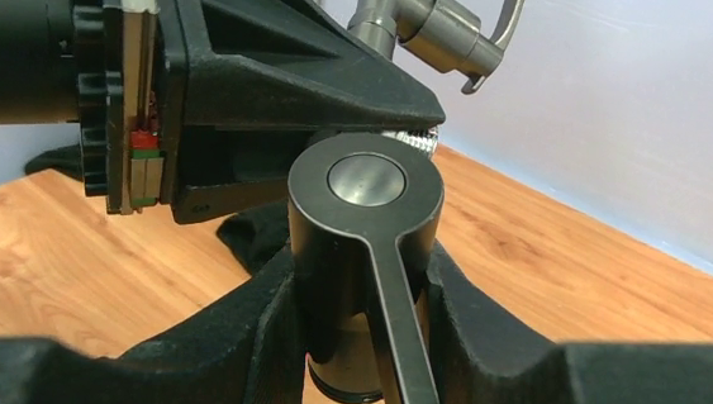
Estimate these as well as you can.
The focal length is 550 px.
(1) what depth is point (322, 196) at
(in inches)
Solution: about 4.0 inches
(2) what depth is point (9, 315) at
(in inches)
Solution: about 17.4 inches
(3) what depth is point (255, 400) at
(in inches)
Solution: about 3.1 inches
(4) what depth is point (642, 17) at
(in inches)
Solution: about 23.5 inches
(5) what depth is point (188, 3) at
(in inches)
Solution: about 5.0 inches
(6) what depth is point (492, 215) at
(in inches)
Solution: about 26.4 inches
